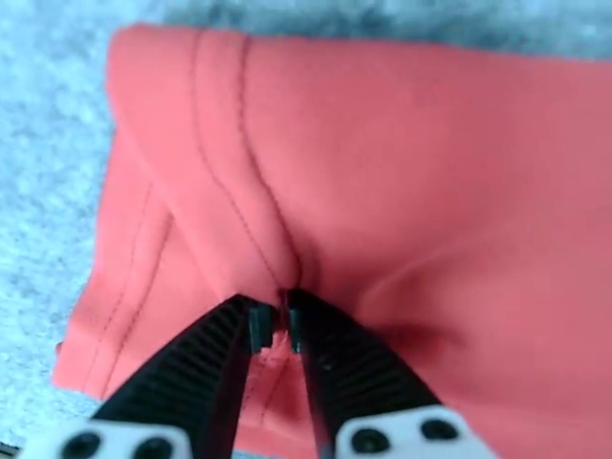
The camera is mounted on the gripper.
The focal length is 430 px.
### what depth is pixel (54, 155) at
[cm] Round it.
9

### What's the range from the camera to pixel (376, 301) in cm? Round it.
11

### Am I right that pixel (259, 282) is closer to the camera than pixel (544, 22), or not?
No

